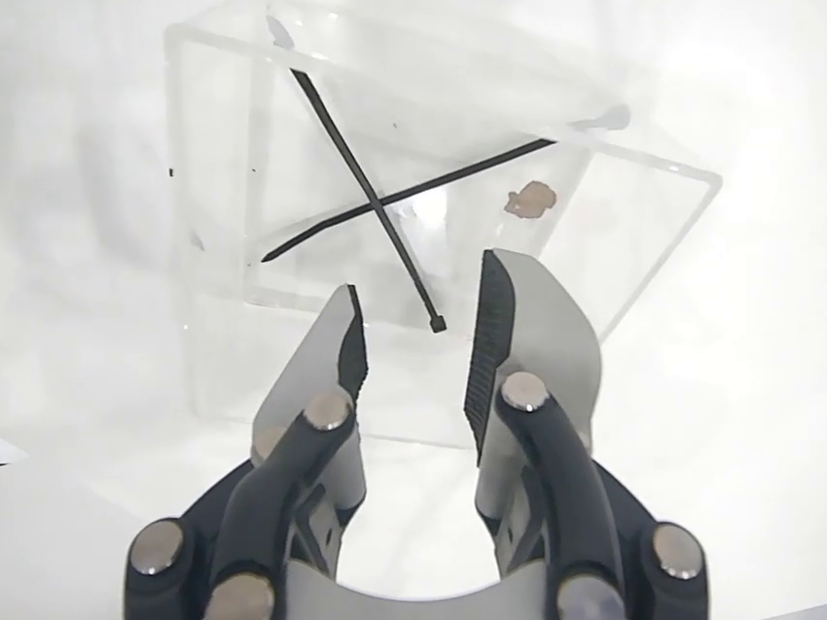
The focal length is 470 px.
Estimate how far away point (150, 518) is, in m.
0.252
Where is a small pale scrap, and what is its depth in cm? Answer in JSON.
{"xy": [534, 199], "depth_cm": 13.7}
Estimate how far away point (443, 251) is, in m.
0.148
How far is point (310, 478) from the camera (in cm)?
7.3
